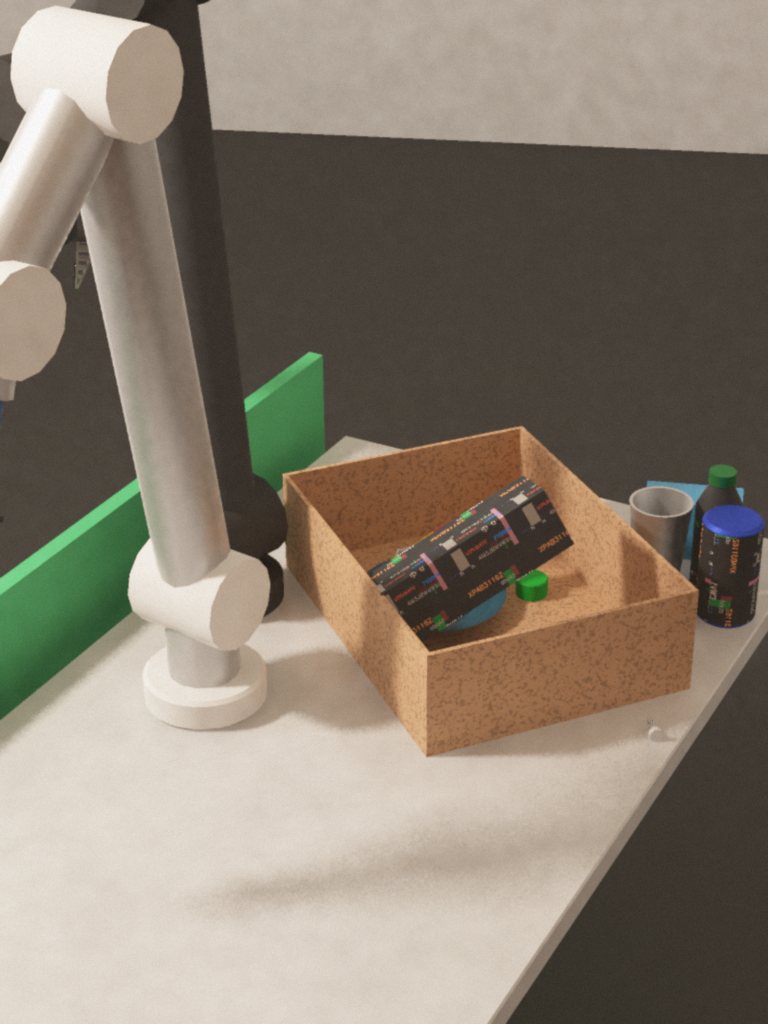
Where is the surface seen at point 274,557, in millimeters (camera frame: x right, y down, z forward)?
(-127, 53, 2224)

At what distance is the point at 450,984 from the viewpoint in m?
1.610

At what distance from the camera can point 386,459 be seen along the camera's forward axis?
7.184ft

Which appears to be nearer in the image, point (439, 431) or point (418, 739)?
point (418, 739)

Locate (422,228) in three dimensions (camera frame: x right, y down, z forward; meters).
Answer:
(0.099, -0.731, 4.927)

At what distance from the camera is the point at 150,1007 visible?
5.211 feet

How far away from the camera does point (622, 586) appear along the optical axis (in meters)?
2.076

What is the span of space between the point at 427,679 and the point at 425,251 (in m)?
3.058

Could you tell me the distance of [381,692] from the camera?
6.483ft

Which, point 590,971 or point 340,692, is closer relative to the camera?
point 340,692

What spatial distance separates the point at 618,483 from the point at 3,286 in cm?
233.6

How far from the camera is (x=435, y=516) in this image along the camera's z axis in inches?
88.75

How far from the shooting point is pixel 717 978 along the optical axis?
2.531 m

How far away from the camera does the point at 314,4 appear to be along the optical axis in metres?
5.412

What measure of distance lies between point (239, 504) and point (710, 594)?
519 mm

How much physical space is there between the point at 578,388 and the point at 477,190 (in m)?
1.245

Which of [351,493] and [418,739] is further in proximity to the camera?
[351,493]
